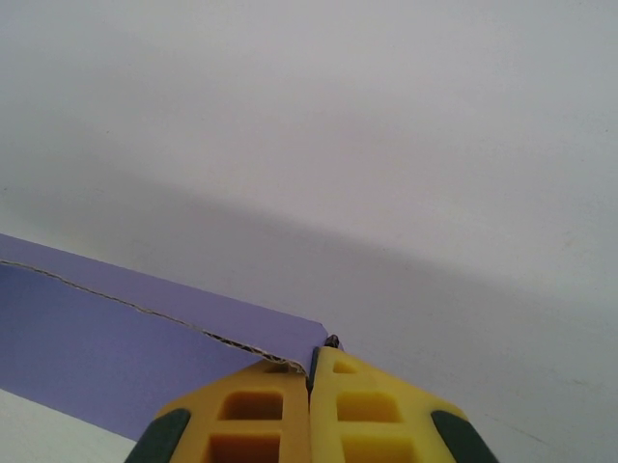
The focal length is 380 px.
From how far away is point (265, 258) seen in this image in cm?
24.4

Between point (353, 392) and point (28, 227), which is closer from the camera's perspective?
point (353, 392)

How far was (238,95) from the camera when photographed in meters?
0.319

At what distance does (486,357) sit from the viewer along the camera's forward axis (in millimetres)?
196

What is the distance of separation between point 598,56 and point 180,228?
1.076 feet

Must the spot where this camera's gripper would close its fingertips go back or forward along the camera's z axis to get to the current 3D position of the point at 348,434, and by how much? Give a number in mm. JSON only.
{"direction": "back", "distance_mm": 35}

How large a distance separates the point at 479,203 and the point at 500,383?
0.350ft

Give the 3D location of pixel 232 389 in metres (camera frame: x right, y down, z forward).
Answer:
(-0.015, 0.031, 0.072)

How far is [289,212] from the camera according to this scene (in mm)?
257

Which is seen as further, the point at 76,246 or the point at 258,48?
the point at 258,48

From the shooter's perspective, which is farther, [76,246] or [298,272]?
[76,246]

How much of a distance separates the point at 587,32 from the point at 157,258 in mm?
360

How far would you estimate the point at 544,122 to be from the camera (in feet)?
0.839

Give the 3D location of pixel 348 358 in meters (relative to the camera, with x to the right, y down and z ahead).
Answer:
(0.008, 0.029, 0.085)

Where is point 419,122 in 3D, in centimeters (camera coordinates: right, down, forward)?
(7.9, -7.9, 27.3)

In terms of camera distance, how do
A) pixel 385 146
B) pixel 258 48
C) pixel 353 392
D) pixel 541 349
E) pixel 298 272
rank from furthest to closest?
1. pixel 258 48
2. pixel 385 146
3. pixel 298 272
4. pixel 541 349
5. pixel 353 392

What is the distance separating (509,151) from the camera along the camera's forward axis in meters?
0.250

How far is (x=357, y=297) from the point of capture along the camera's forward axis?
223 millimetres

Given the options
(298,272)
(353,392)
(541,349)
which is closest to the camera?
(353,392)

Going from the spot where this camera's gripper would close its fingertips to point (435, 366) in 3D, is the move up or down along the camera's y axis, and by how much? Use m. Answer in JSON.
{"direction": "down", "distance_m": 0.036}

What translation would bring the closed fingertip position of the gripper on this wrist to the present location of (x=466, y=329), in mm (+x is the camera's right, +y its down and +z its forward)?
(84, 18, 110)

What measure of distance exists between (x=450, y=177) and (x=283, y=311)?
138 millimetres

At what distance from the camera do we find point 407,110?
0.280 m

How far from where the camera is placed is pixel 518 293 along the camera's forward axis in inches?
8.19

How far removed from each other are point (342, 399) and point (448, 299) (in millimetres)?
159

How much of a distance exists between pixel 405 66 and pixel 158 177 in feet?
0.704

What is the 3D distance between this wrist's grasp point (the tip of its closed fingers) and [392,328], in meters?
0.127
